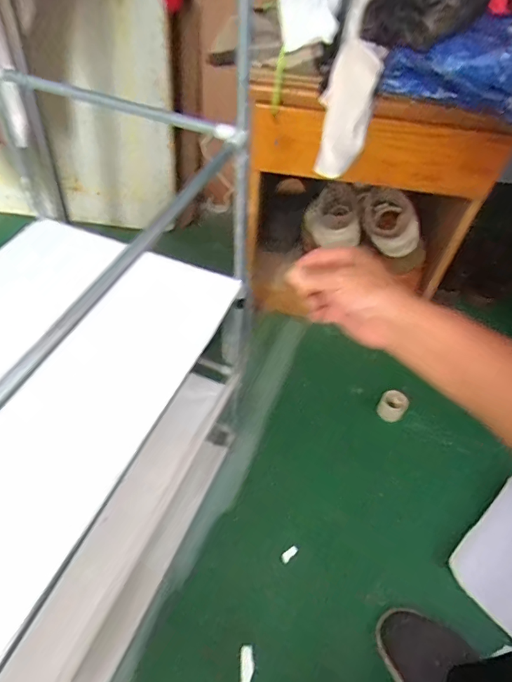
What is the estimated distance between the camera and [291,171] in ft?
2.443

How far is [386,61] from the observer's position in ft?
1.718

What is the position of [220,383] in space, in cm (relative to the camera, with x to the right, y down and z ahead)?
(-5.1, 6.1, 62.1)

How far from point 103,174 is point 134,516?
2.834 ft

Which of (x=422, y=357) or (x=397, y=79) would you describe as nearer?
(x=422, y=357)

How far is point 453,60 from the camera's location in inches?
18.75

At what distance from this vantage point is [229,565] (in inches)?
27.24

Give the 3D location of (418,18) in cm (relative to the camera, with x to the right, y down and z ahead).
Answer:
(17.5, -34.6, 45.8)

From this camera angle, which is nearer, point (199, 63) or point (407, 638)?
point (407, 638)

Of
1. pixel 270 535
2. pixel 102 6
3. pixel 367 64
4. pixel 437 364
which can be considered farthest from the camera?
pixel 102 6

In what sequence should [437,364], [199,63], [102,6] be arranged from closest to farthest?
1. [437,364]
2. [102,6]
3. [199,63]

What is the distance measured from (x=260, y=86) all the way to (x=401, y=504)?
72.4cm

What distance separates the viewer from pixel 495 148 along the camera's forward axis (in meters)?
0.652

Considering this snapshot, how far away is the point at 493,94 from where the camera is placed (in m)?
0.500

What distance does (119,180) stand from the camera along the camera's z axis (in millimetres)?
1076

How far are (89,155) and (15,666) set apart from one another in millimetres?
1013

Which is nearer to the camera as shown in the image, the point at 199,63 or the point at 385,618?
the point at 385,618

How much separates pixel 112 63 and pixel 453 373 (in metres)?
0.989

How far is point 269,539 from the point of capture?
2.378ft

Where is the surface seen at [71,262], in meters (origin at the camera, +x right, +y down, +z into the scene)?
(-0.227, -0.096, 0.526)

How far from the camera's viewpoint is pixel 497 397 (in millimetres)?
384

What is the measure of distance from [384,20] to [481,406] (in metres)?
0.424

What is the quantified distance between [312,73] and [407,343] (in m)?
0.413
